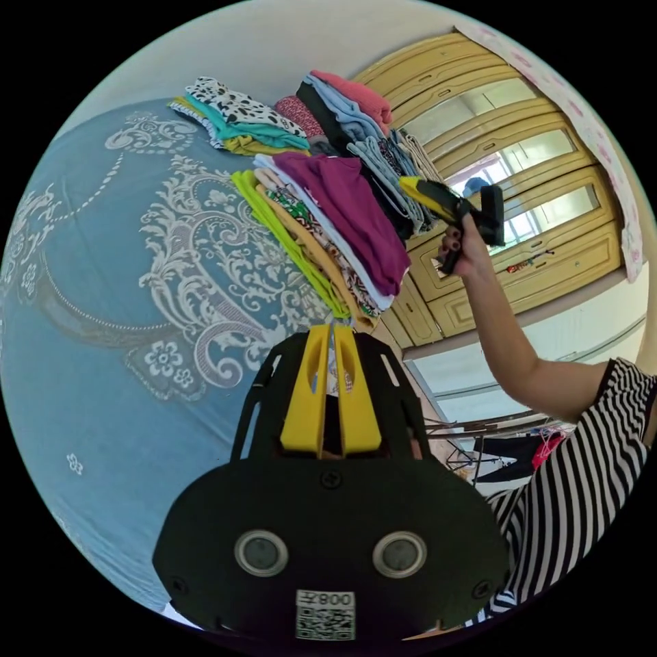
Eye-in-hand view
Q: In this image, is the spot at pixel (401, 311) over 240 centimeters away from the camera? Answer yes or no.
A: No
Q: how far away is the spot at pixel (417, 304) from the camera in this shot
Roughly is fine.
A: About 146 centimeters
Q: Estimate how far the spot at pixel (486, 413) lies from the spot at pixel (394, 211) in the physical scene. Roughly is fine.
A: About 246 centimeters
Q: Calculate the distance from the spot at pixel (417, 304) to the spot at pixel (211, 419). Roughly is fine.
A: About 156 centimeters
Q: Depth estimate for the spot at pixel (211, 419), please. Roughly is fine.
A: About 18 centimeters
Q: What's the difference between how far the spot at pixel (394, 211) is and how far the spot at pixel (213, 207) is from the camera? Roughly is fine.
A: About 35 centimeters
